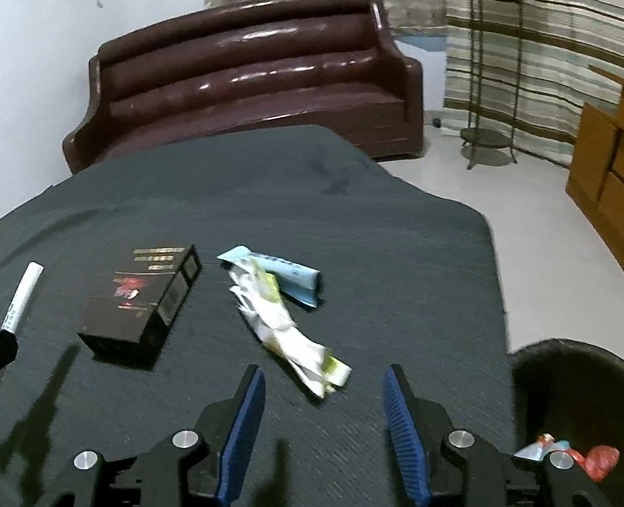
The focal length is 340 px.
So how far away from us is the spot at <129, 437> in this picture? Tell me briefly.
13.9 cm from the camera.
Would you say the spot at <193, 182> is behind the spot at <540, 48>, depth-wise, from the camera's view? Yes or no?
No
Farther one, the spot at <212, 133> or the spot at <229, 186>? Answer in a sentence.
I think the spot at <212, 133>.
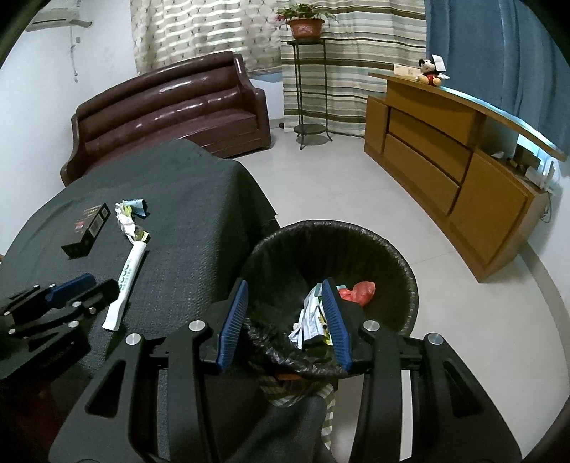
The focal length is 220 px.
So how far away from us is the spot at <339, 243> in this picture? Tell me briefly.
35.8 cm from the camera.
Would you say the spot at <233, 379> is behind the spot at <177, 233>, depth-wise, from the camera's view? Yes or no?
No
Farther one, the spot at <243, 74> or the spot at <150, 234>? Answer in a sentence.
I think the spot at <243, 74>.
